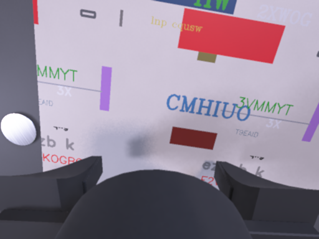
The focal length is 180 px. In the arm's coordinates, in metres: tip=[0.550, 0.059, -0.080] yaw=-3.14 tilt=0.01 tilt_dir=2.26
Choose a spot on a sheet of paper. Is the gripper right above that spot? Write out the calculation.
Sheet of paper: pixel (181, 86)
Where the gripper would land: (159, 155)
Error right in the picture: about 0.012 m
Error up in the picture: about 0.050 m
Picture right, in the arm's axes = (cos(yaw), sin(yaw)) = (cos(-3.14), sin(-3.14)) = (-1.000, -0.002)
Picture up, in the arm's axes = (-sin(yaw), cos(yaw)) = (0.002, -1.000)
Move = error right * picture right + error up * picture up = 0.012 * (-1.000, -0.002) + 0.050 * (0.002, -1.000) = (-0.012, -0.050) m
Goal = tip + move = (0.550, 0.059) + (-0.012, -0.050) = (0.538, 0.009) m
Distance to move = sqrt((-0.012)^2 + (-0.050)^2) = 0.051 m
Lined up (within 0.02 m)? 0.051 >= 0.02, so no
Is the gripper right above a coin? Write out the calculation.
Coin: pixel (19, 129)
Where the gripper would land: (159, 155)
Error right in the picture: about -0.096 m
Error up in the picture: about 0.016 m
Picture right, in the arm's axes = (cos(yaw), sin(yaw)) = (cos(-3.14), sin(-3.14)) = (-1.000, -0.002)
Picture up, in the arm's axes = (-sin(yaw), cos(yaw)) = (0.002, -1.000)
Move = error right * picture right + error up * picture up = -0.096 * (-1.000, -0.002) + 0.016 * (0.002, -1.000) = (0.096, -0.016) m
Goal = tip + move = (0.550, 0.059) + (0.096, -0.016) = (0.646, 0.043) m
Distance to move = sqrt(0.096^2 + (-0.016)^2) = 0.097 m
Lined up (within 0.02 m)? 0.097 >= 0.02, so no
